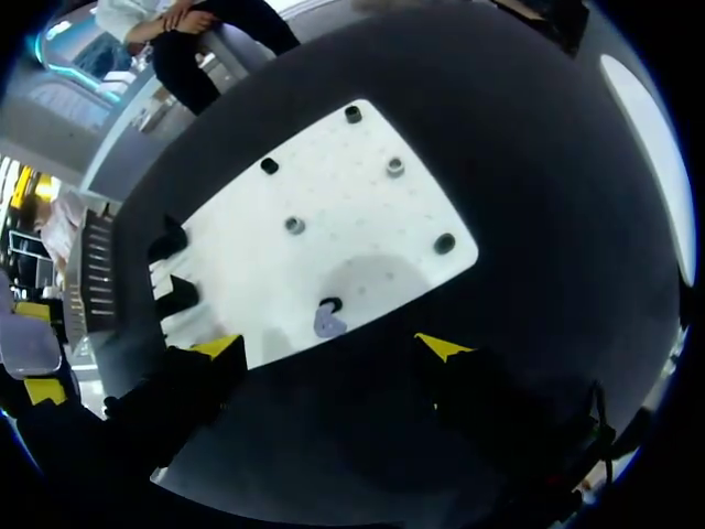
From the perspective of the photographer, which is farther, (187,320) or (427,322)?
(187,320)

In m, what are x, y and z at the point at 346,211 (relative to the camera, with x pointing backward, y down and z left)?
(-0.154, -0.031, -0.005)

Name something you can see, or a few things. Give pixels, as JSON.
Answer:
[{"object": "dark peg", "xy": [332, 304]}]

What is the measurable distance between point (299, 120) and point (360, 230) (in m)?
0.128

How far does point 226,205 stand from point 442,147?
0.610ft

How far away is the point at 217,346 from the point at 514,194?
0.656ft

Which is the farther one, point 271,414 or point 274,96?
point 274,96

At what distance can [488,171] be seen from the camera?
13.5 cm

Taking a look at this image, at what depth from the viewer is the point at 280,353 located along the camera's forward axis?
15.4cm

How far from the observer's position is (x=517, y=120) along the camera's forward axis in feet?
0.425

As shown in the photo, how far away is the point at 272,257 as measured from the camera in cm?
16.5

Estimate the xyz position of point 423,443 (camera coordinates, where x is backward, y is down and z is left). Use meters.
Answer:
(-0.118, 0.132, -0.060)

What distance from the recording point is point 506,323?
0.118 meters

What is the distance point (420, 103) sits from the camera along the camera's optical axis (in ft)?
0.516

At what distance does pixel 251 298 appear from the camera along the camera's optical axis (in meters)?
0.166

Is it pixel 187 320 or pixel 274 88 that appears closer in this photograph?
pixel 187 320

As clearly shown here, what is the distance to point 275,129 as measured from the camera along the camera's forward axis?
0.194 metres

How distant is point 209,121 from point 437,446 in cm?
41.7
